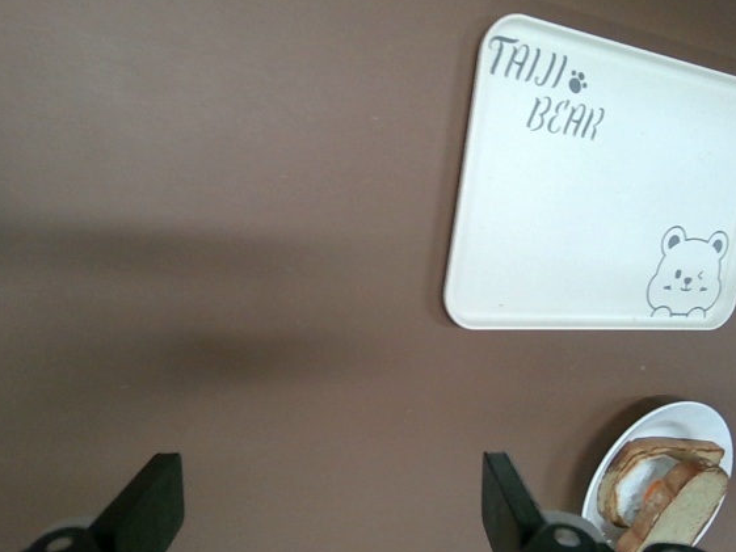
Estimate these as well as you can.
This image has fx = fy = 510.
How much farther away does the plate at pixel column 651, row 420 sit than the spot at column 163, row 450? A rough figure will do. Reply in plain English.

The gap is 0.16 meters.

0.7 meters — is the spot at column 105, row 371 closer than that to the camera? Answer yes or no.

yes

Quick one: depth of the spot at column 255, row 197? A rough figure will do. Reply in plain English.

Close to 0.37 meters.

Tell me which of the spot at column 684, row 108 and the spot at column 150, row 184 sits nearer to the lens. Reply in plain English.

That's the spot at column 150, row 184.

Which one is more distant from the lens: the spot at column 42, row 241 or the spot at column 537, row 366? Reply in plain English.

I'd go with the spot at column 537, row 366.

